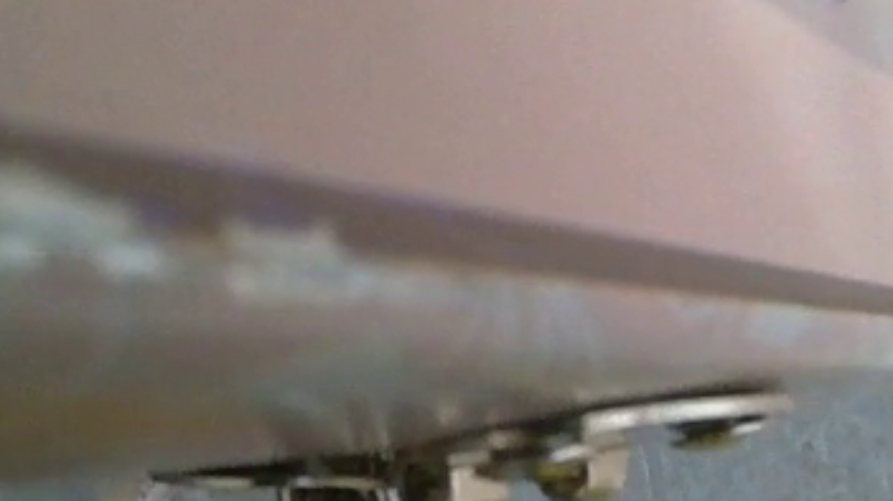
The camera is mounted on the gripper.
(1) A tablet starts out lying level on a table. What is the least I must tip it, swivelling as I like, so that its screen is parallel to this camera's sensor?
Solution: 51 degrees.
